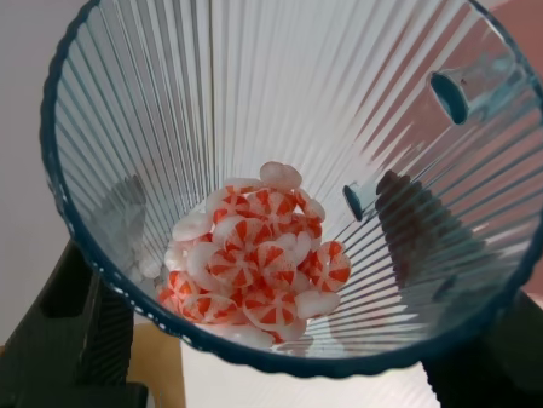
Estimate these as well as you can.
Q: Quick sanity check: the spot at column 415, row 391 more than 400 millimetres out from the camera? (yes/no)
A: no
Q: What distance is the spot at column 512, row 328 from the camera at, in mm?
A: 78
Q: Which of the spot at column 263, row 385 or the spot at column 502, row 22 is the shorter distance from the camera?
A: spot at column 502, row 22
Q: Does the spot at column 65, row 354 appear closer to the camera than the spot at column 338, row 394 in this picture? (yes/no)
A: yes
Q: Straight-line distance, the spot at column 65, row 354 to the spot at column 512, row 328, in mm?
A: 82
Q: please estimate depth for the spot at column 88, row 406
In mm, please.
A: 58
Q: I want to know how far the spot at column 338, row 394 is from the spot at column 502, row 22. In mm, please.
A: 258
